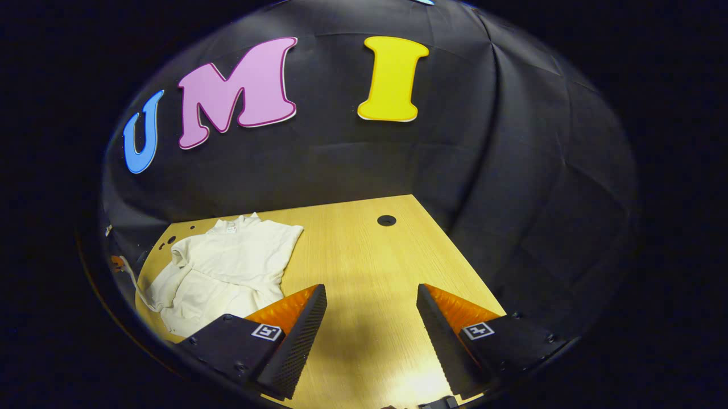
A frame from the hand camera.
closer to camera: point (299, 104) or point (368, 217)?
Point (299, 104) sits closer.
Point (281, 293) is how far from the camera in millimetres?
It's about 311 mm away.
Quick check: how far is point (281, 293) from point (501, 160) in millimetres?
Looks like 746 mm.
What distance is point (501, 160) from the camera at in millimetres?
462 mm, roughly.
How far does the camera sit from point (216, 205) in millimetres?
Maybe 515 mm.
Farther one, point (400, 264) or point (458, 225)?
Point (458, 225) is the more distant one.
